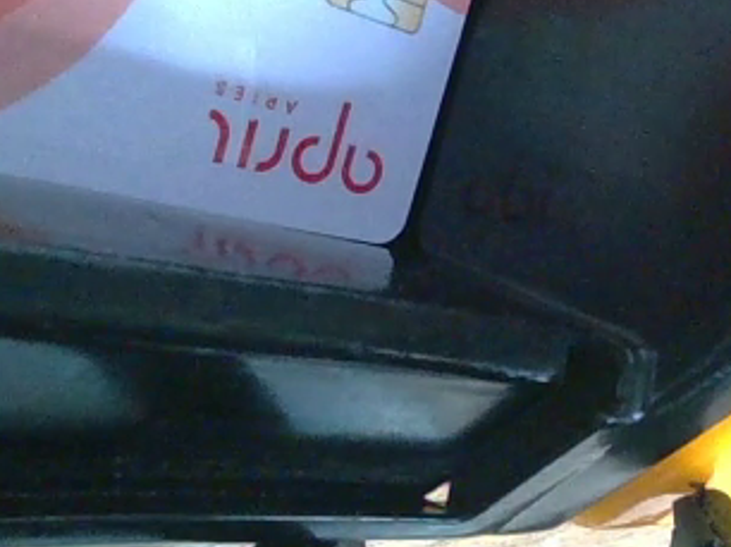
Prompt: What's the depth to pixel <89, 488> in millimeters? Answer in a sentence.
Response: From the lens, pixel <89, 488> is about 69 millimeters away.

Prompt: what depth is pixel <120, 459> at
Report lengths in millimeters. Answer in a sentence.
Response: As far as I can tell, pixel <120, 459> is 69 millimeters from the camera.

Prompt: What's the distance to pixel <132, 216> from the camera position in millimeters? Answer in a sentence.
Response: From where the picture was taken, pixel <132, 216> is about 75 millimeters away.

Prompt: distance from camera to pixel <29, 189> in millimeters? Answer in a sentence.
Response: Measured from the camera, pixel <29, 189> is 76 millimeters away.

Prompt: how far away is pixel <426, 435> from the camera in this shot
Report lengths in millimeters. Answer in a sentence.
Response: The distance from the camera to pixel <426, 435> is 77 millimeters.

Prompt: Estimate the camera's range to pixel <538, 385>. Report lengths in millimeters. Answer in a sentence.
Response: Pixel <538, 385> is at a depth of 74 millimeters.

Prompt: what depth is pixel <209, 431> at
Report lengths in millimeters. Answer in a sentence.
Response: Measured from the camera, pixel <209, 431> is 69 millimeters away.

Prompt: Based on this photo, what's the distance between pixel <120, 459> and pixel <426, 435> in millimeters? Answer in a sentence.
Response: The segment joining pixel <120, 459> and pixel <426, 435> has a length of 23 millimeters.

